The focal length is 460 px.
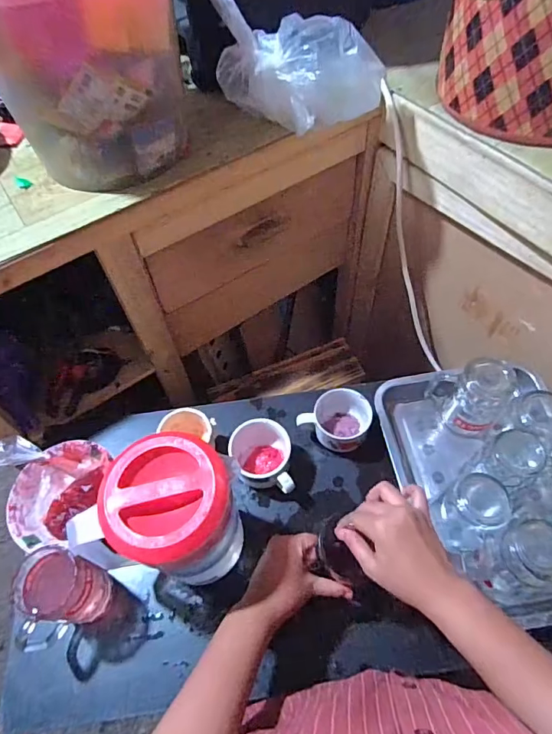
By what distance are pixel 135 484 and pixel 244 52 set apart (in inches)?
20.91

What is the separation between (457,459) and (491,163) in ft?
1.389

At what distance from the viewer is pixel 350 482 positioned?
68.0 cm

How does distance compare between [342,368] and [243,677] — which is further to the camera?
[342,368]

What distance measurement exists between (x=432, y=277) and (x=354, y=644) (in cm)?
61.5

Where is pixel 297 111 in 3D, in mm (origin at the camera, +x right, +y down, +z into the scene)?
(28, -337, 598)

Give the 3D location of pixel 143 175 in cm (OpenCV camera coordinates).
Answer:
(-17.4, -25.2, 59.9)

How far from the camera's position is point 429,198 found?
0.752m

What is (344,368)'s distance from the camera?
924 mm

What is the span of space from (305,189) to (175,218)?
0.238m

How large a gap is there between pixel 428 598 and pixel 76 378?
2.250ft

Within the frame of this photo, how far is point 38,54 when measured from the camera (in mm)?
478

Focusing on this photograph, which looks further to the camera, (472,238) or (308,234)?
(308,234)

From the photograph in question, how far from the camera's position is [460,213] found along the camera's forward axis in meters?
0.725

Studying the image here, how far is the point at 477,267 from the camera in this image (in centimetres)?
77.6

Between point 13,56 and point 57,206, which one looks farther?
point 57,206

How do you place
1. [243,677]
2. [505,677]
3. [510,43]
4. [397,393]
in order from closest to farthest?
1. [505,677]
2. [243,677]
3. [510,43]
4. [397,393]

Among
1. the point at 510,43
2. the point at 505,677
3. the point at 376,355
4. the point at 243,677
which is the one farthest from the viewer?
the point at 376,355

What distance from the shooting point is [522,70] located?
0.545 metres

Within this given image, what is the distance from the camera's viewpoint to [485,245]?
0.731 metres

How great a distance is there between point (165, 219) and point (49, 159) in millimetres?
158

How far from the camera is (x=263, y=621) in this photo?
490 mm

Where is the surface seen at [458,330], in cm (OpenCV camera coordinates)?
(35.0, -7.0, 88.8)
